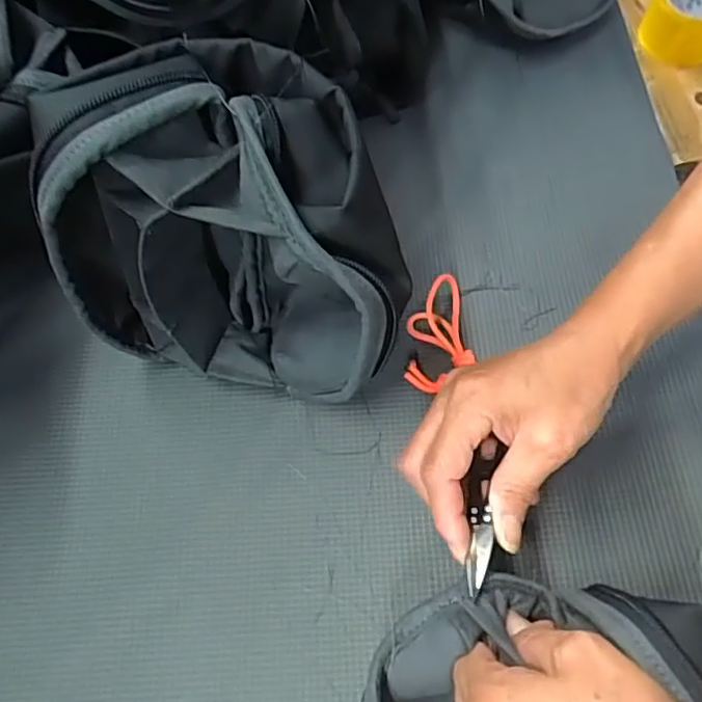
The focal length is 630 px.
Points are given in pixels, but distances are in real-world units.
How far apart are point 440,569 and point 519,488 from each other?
0.071 m

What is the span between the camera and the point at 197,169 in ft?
0.830

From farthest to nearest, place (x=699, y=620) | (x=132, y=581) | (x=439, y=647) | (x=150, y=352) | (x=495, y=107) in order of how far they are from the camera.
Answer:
1. (x=495, y=107)
2. (x=150, y=352)
3. (x=132, y=581)
4. (x=439, y=647)
5. (x=699, y=620)

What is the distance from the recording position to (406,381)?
1.200 ft

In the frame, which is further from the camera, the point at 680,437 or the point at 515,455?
the point at 680,437

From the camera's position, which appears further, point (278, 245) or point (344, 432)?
point (344, 432)

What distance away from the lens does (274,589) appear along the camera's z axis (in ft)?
1.045

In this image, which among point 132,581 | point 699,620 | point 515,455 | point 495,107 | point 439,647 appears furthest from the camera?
point 495,107

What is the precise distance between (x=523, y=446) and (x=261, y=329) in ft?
0.544

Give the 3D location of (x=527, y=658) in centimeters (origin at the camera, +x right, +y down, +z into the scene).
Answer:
(6.9, 12.1, 24.6)

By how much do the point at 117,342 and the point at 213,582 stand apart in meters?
0.137

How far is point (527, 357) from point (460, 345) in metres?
0.091

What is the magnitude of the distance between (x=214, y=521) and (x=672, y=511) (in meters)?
0.245

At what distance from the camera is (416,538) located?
0.328 metres

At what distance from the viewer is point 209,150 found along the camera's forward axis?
0.265 meters

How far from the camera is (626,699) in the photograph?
8.11 inches

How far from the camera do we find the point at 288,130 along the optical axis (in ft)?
0.833

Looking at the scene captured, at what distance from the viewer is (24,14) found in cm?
33.5

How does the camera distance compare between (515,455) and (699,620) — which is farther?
(515,455)

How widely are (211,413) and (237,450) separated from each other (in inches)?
1.00

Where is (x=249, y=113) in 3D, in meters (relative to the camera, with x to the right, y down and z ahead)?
(-0.039, -0.092, 0.242)

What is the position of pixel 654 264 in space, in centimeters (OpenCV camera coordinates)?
(14.1, -4.0, 29.1)

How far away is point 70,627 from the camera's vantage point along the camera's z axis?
315 mm
